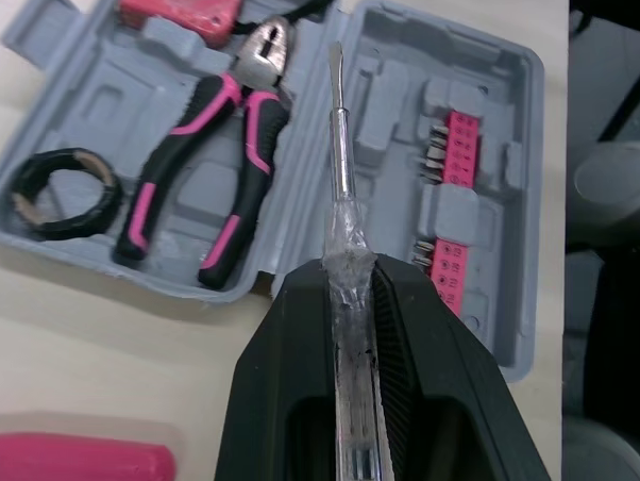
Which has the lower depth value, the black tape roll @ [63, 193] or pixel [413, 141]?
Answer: The black tape roll @ [63, 193].
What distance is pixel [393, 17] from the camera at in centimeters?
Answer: Approximately 24.5 cm.
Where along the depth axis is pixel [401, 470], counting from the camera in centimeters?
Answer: Approximately 6.8 cm.
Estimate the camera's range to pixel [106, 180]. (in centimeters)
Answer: Approximately 18.5 cm.
